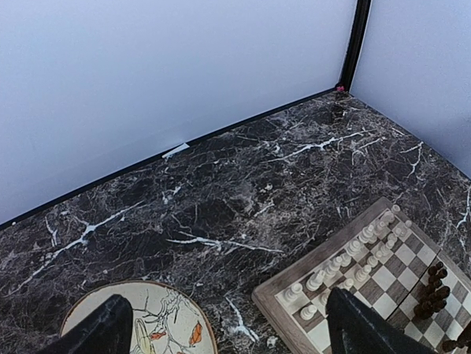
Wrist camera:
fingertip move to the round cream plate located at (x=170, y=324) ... Left: 7 centimeters, down: 21 centimeters, forward: 12 centimeters.
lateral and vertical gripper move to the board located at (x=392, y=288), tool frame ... Right: 23 centimeters, down: 19 centimeters.
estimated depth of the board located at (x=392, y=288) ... 29 centimeters.
